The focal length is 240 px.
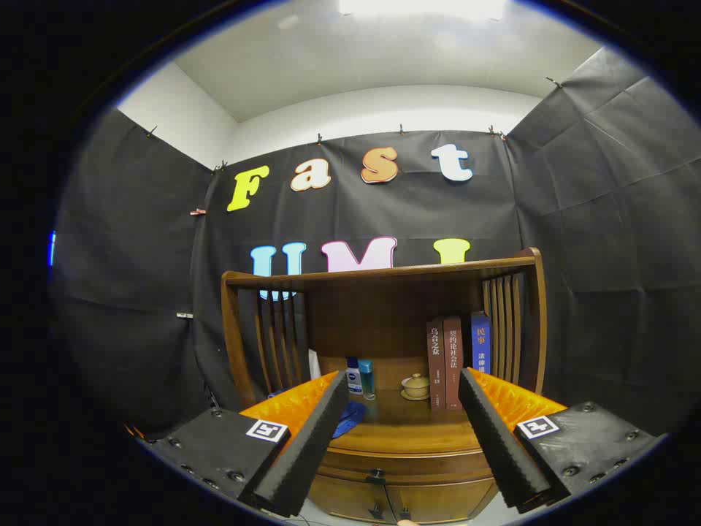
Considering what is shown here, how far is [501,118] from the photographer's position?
4.019 ft

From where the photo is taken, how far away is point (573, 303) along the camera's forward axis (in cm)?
59.8

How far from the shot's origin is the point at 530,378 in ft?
0.832

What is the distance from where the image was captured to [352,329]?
0.697 meters

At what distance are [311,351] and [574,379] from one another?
988 millimetres

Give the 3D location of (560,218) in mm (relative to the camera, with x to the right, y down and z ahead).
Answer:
(868, -240, 708)

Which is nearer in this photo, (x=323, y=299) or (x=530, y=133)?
(x=323, y=299)

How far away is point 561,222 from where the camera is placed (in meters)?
0.698

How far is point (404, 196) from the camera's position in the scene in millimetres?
1158

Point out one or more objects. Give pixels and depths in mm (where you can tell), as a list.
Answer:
- saucer [415, 397]: 508 mm
- small dark handle [376, 475]
- wooden countertop [404, 424]: 406 mm

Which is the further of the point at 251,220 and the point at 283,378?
the point at 251,220

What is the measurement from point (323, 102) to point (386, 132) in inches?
38.74

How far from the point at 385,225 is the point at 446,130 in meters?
0.890

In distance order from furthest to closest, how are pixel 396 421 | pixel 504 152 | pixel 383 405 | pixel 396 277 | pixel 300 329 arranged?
pixel 504 152 > pixel 300 329 > pixel 383 405 > pixel 396 421 > pixel 396 277

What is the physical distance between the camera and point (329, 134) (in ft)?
4.994

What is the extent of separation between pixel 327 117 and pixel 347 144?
1.976 ft

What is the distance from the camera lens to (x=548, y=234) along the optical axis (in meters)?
0.784

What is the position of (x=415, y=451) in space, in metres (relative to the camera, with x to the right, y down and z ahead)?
(0.090, 0.392, 0.288)
